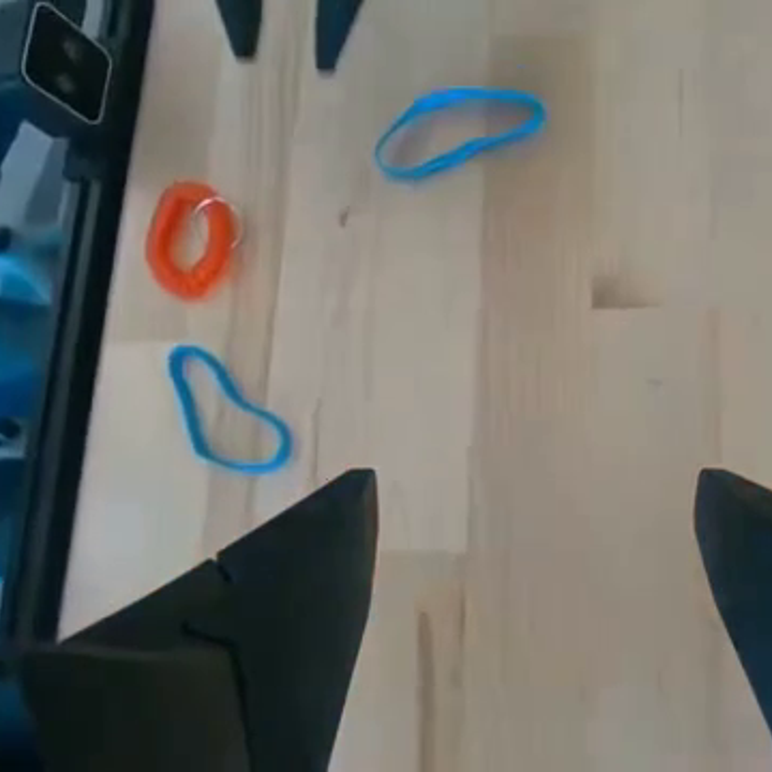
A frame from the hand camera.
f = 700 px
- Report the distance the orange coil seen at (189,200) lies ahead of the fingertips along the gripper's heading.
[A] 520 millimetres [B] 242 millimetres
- [B] 242 millimetres
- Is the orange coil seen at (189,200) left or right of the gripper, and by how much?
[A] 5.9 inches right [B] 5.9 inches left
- [B] 5.9 inches left
